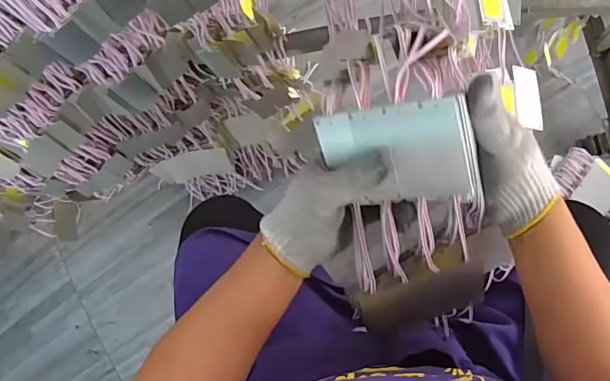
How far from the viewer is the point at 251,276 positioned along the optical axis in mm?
395

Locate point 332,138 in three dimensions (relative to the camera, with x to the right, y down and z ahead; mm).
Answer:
(22, -42, 391)

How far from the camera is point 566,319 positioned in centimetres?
34.9

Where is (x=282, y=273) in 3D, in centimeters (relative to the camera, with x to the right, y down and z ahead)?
(-2.0, 7.0, 40.6)

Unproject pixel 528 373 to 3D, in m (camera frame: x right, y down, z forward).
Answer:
(0.240, 0.203, 0.460)

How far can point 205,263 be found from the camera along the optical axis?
23.73 inches

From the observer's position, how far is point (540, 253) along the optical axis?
0.370 metres

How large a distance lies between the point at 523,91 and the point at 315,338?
364mm

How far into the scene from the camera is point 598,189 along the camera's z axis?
756 mm

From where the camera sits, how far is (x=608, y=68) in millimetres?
791

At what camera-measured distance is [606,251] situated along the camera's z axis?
0.544 metres

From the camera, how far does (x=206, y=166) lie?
925 mm

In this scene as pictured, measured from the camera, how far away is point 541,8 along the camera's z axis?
64.0cm
